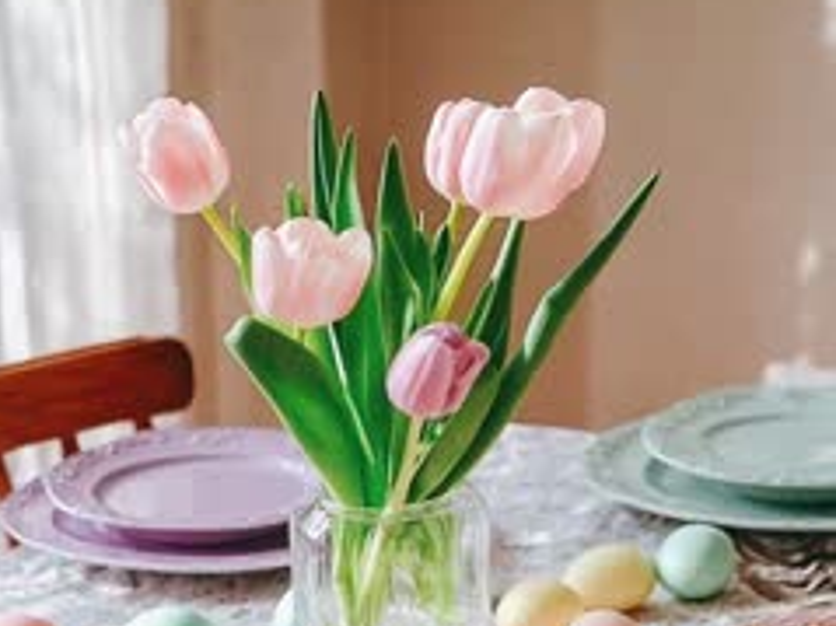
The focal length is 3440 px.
depth of the bouquet of tulips at <397, 313>
=> 1.75 meters.
Depth reading at the clear glass vase at <393, 613>?
=> 1.75 meters.
Quick check: how far is the purple plate at <99, 550> from the clear glass vase at <393, 613>?
=> 0.29 meters.
The purple plate at <99, 550> is how far from the camera?
=> 1.99 meters.
